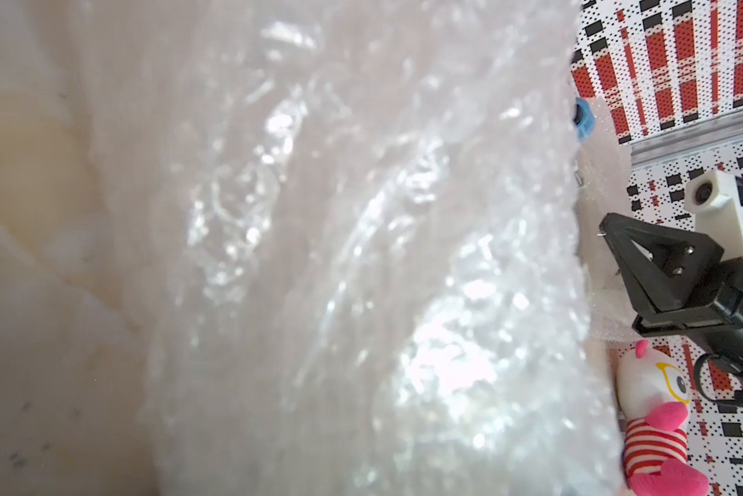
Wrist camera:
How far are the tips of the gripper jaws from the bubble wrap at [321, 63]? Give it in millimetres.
Around 87 millimetres, I'd say.
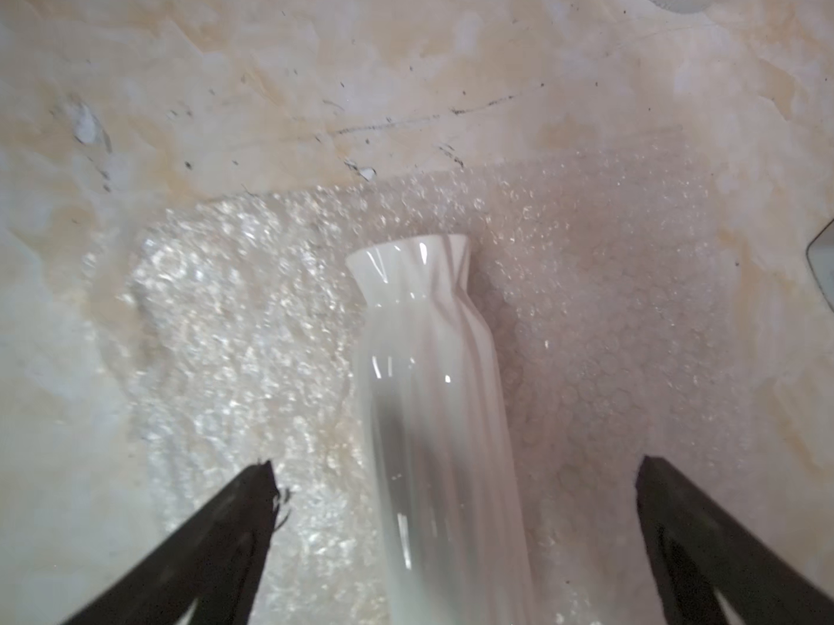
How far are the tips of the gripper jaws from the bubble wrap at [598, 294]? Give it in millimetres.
Around 155 millimetres, I'd say.
